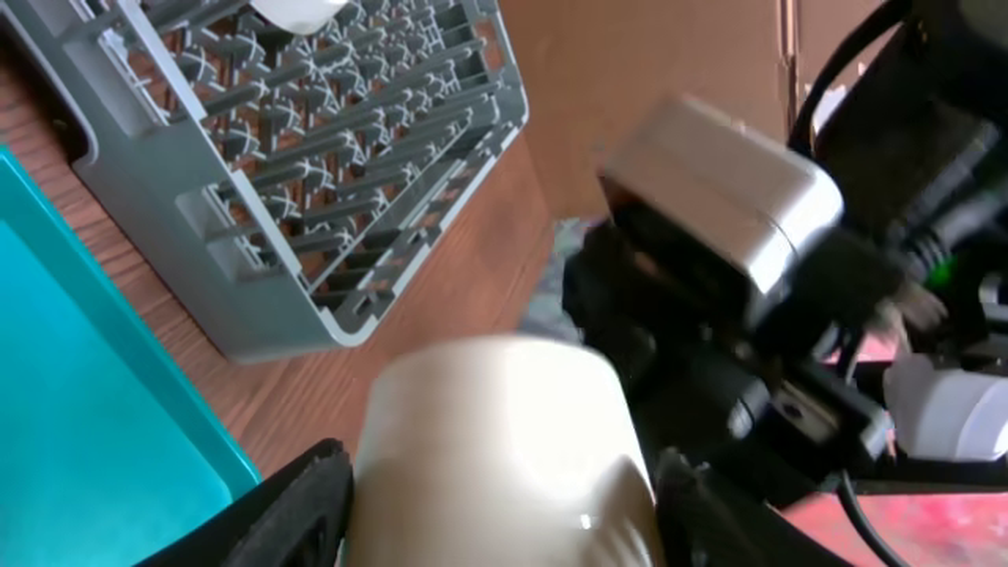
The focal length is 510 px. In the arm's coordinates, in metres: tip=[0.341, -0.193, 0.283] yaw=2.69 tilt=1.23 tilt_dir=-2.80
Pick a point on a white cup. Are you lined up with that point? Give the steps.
White cup: at (504, 418)
Spot straight below the gripper: (500, 465)
Error right in the picture: about -0.010 m
Error up in the picture: about 0.009 m
Picture right, in the arm's axes = (cos(yaw), sin(yaw)) = (cos(2.69), sin(2.69)) = (-0.900, 0.436)
Picture up, in the arm's axes = (-sin(yaw), cos(yaw)) = (-0.436, -0.900)
Move = error right * picture right + error up * picture up = -0.010 * (-0.900, 0.436) + 0.009 * (-0.436, -0.900) = (0.005, -0.012) m
Goal = tip + move = (0.341, -0.193) + (0.005, -0.012) = (0.346, -0.205) m
Length of the move = sqrt(0.005^2 + (-0.012)^2) = 0.013 m
Lined up (within 0.02 m)? 0.013 < 0.02, so yes
